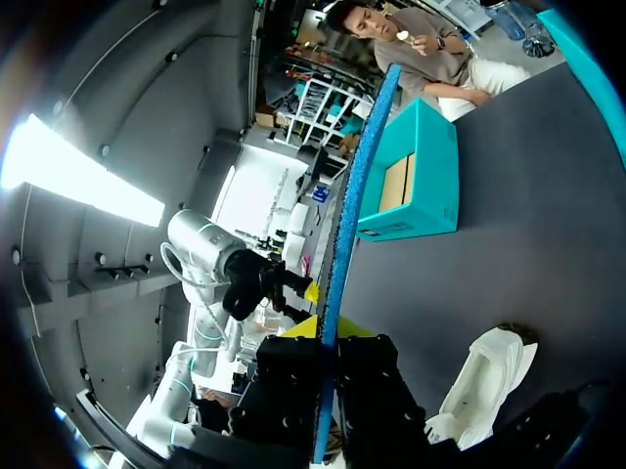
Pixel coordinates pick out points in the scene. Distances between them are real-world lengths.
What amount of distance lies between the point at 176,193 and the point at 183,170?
51.8 centimetres

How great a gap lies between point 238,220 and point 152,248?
83.36 inches

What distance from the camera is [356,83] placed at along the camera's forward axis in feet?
8.604

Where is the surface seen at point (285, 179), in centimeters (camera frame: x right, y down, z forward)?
(-92.1, -130.4, 416.7)

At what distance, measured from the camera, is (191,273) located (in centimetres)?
38.0

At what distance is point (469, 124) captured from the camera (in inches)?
14.27

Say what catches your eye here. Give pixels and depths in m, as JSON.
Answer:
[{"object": "insole", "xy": [357, 195], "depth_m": 0.079}]

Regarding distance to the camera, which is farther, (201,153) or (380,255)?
(201,153)

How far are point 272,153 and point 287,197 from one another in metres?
1.324

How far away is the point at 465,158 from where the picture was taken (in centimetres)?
37.5

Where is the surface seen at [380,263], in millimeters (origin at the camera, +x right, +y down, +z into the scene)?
(163, 70, 621)

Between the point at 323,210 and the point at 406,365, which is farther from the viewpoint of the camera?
the point at 323,210

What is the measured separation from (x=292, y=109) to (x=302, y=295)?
4003mm

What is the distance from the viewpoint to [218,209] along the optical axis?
4.260m

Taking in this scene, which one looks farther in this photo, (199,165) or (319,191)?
(199,165)

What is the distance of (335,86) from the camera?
2573mm

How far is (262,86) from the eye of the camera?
336.2cm

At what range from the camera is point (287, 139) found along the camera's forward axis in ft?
14.541
